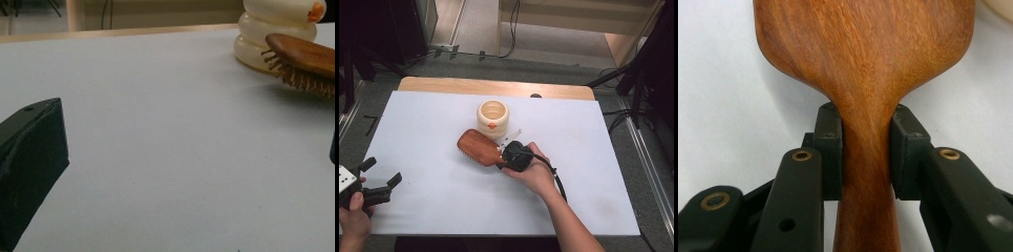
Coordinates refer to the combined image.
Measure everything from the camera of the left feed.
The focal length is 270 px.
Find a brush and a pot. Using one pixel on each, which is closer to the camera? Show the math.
Brush: pixel (330, 66), depth ~ 25.3 cm
Pot: pixel (280, 22), depth ~ 33.0 cm
Compare the depths: 25.3 < 33.0
Closer to the camera: brush
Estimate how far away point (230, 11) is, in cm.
184.4
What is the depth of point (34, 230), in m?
0.15
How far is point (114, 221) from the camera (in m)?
0.16
